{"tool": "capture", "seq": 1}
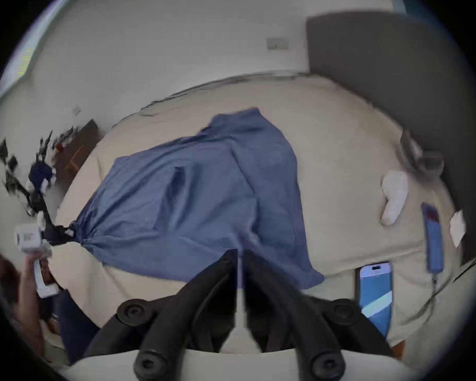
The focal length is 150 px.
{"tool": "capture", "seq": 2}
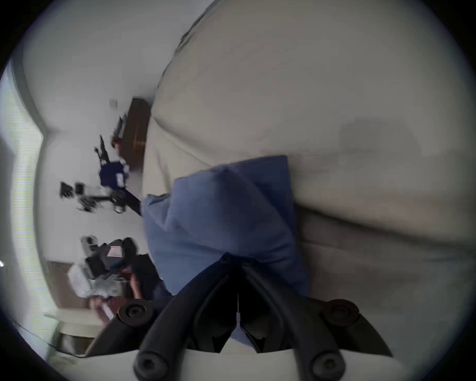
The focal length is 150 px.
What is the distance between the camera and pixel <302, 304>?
~4.8 cm
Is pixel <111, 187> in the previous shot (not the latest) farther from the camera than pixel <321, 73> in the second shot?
Yes
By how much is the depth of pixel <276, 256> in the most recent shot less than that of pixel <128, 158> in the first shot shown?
41.4 cm
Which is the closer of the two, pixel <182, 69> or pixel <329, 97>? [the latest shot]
Pixel <329, 97>
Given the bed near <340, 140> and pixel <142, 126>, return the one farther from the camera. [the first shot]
Pixel <142, 126>
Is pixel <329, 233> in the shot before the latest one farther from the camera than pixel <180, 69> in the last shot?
No
